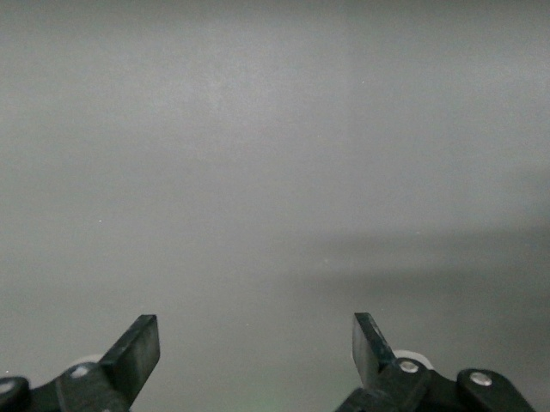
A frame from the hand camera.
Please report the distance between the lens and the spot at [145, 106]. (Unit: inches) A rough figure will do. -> Estimated at 21 in.
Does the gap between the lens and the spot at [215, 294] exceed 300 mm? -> yes
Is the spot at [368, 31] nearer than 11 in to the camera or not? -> no
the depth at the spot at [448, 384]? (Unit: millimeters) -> Close to 102 mm.
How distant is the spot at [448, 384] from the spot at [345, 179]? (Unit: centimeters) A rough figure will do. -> About 45 cm apart.
